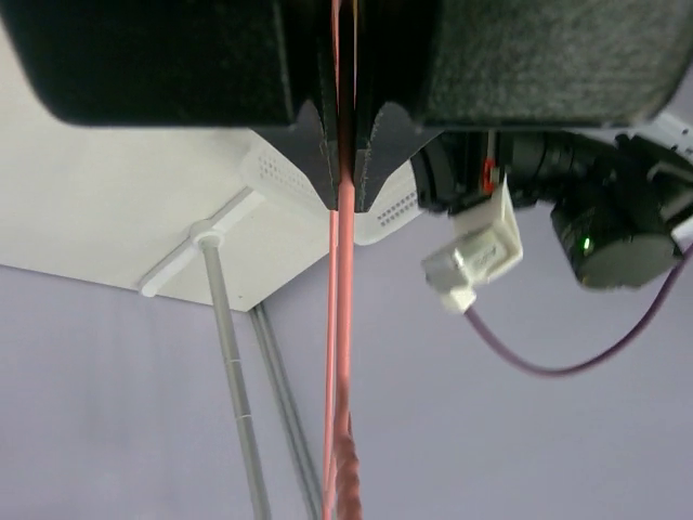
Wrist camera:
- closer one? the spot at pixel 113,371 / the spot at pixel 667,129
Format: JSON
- {"result": "spot at pixel 667,129"}
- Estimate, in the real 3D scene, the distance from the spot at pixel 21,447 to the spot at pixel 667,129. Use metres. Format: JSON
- {"result_m": 0.864}
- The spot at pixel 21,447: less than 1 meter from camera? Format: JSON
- {"result": true}
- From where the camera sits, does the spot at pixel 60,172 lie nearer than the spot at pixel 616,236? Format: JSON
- {"result": false}
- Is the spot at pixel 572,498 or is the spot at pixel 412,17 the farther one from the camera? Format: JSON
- {"result": "spot at pixel 572,498"}
